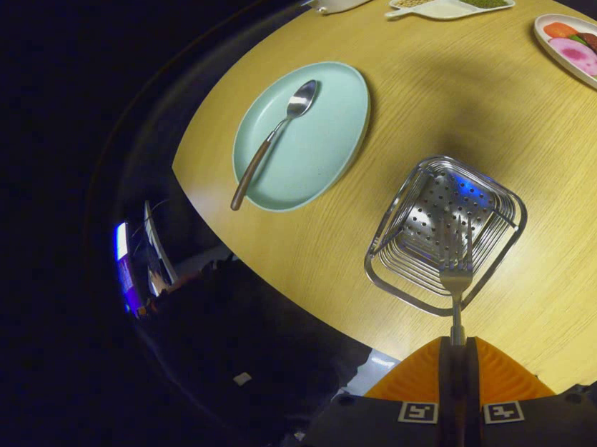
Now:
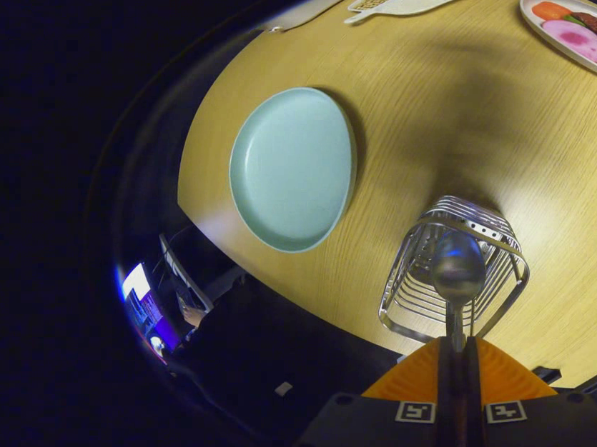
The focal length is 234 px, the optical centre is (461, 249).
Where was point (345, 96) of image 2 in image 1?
[369, 75]
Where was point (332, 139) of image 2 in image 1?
[346, 113]
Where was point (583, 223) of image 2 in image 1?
[565, 212]
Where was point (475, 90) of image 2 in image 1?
[481, 88]
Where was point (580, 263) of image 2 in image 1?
[561, 253]
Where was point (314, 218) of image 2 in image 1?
[308, 185]
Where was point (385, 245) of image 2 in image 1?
[371, 219]
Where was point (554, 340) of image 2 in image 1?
[533, 340]
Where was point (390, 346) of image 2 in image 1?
[359, 336]
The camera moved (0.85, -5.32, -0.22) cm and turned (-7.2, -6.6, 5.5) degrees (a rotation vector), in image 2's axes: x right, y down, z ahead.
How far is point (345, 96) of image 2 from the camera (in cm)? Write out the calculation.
Match in image 1: (369, 75)
Lens distortion: too large to triangulate
Depth ≈ 16.4 cm
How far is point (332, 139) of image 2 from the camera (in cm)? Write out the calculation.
Match in image 1: (346, 113)
Lens distortion: too large to triangulate
Depth ≈ 17.8 cm
